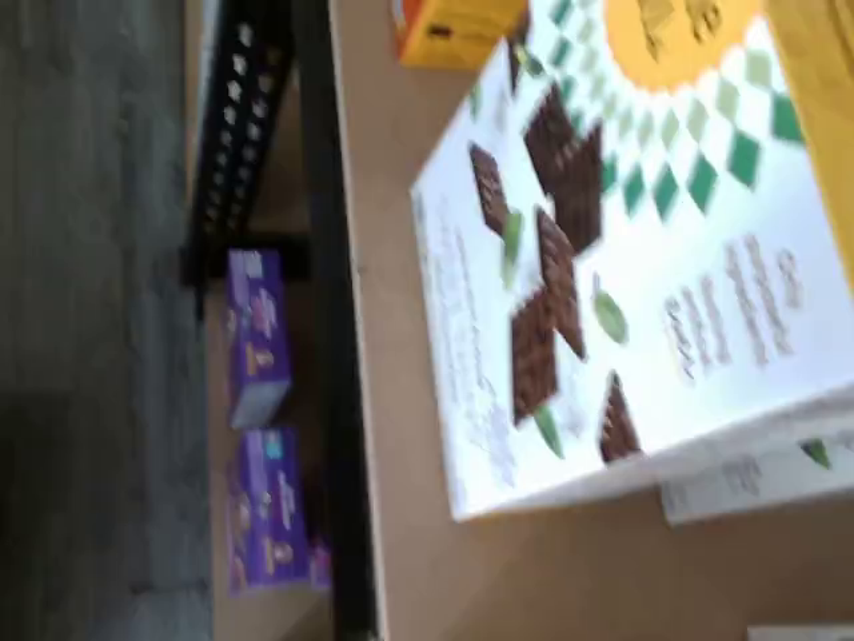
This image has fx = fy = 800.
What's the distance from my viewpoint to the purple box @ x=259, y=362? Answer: 77.3cm
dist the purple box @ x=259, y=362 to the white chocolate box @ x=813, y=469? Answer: 58.9cm
